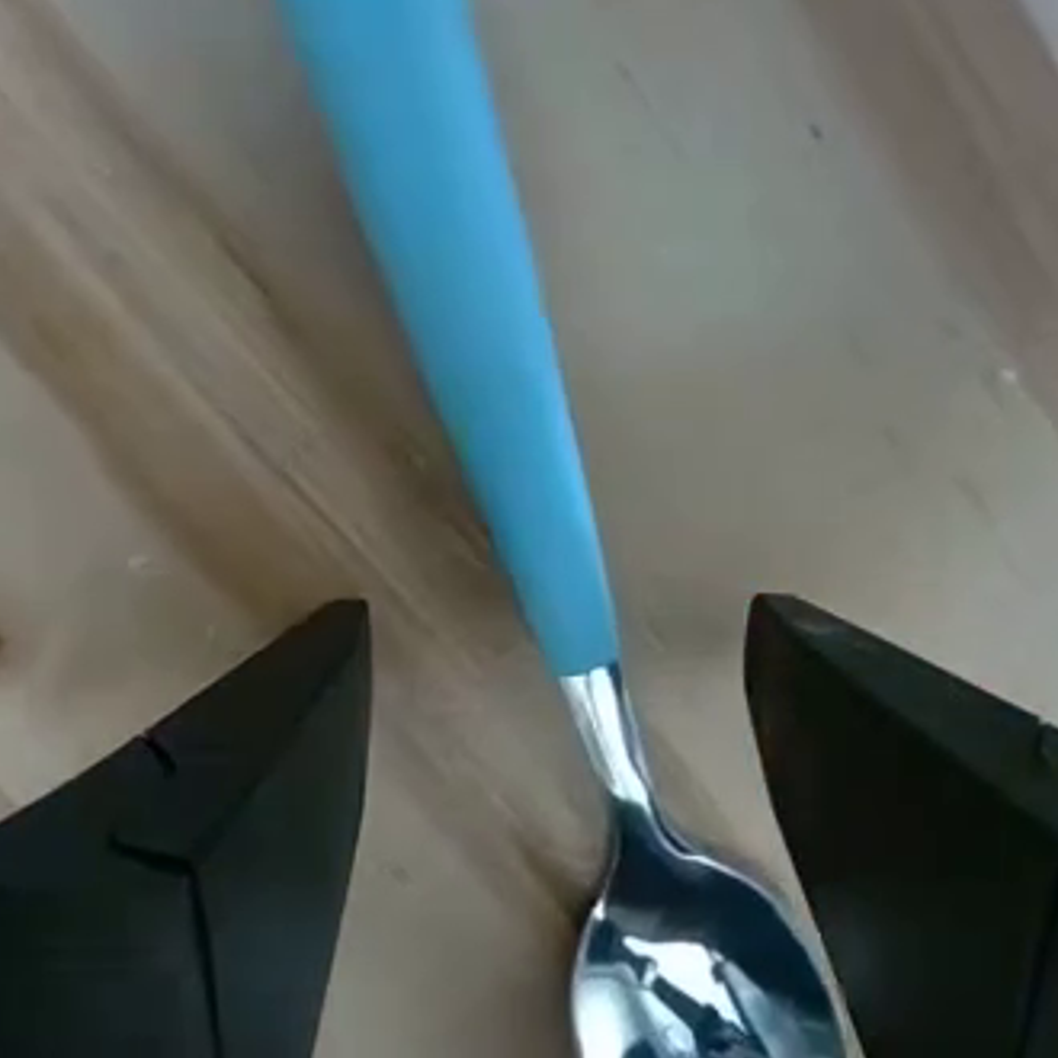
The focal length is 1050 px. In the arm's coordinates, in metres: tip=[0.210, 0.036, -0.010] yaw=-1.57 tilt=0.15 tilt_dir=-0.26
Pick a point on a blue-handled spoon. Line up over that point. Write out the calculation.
Blue-handled spoon: pixel (488, 456)
Spot straight below the gripper: (582, 654)
Error right in the image: about -0.010 m
Error up in the image: about 0.022 m
Image right, in the arm's axes = (cos(yaw), sin(yaw)) = (cos(-1.57), sin(-1.57)) = (0.001, -1.000)
Image up, in the arm's axes = (-sin(yaw), cos(yaw)) = (1.000, 0.001)
Move = error right * image right + error up * image up = -0.010 * (0.001, -1.000) + 0.022 * (1.000, 0.001) = (0.022, 0.010) m
New position = tip + move = (0.210, 0.036) + (0.022, 0.010) = (0.232, 0.046) m
Length of the move = sqrt(0.022^2 + 0.010^2) = 0.024 m
Lined up before the move (within 0.02 m)? 0.024 >= 0.02, so no
